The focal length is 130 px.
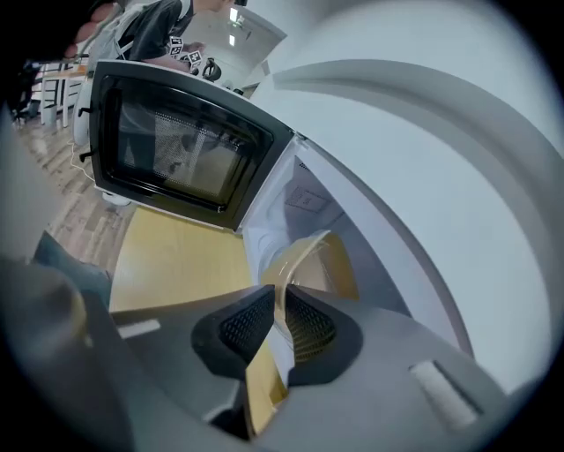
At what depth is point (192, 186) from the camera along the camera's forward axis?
217 millimetres

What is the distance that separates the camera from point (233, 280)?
0.240 m

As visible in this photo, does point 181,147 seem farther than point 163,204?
No

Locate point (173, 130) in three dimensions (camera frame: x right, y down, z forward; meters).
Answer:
(-0.159, -0.134, 0.138)

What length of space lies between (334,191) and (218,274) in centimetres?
24.0

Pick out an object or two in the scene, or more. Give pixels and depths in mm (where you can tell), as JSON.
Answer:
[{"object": "open door", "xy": [177, 149], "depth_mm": 162}, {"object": "container", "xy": [312, 255]}]

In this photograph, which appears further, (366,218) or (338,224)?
(338,224)

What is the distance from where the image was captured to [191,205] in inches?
9.14

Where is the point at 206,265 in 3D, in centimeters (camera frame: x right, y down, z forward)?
(-14.3, 8.1, 22.7)

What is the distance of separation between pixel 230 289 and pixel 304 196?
262mm

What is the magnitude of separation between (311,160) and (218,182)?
0.167m

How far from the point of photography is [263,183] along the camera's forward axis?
228mm

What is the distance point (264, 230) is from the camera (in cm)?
30.9

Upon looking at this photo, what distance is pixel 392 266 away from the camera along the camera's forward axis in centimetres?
7.9

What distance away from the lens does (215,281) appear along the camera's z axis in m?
0.219

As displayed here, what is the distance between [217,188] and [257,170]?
0.088 meters

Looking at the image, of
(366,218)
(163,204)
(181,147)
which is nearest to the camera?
(366,218)

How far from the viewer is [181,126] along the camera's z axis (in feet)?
0.455
